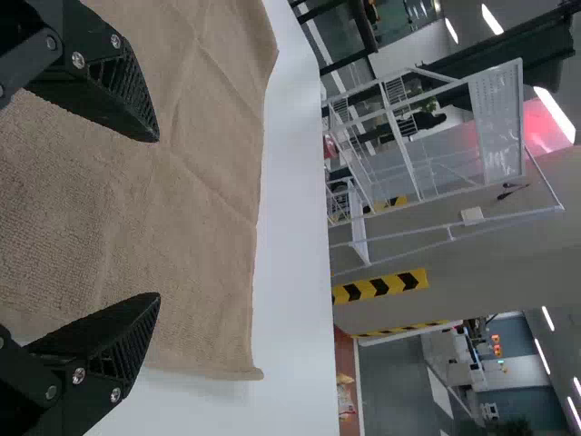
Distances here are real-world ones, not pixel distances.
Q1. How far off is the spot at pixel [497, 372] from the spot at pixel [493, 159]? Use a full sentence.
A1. distance from the spot at pixel [493, 159] to the spot at pixel [497, 372] is roughly 9.78 metres

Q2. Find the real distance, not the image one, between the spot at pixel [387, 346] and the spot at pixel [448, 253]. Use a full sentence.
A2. The actual distance between the spot at pixel [387, 346] and the spot at pixel [448, 253] is close to 2.24 metres.

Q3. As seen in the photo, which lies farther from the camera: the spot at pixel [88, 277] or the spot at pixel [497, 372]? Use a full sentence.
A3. Between the spot at pixel [88, 277] and the spot at pixel [497, 372], the one lying at greater depth is the spot at pixel [497, 372].

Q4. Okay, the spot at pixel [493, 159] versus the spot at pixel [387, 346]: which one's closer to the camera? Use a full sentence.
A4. Between the spot at pixel [493, 159] and the spot at pixel [387, 346], the one more in the foreground is the spot at pixel [493, 159].

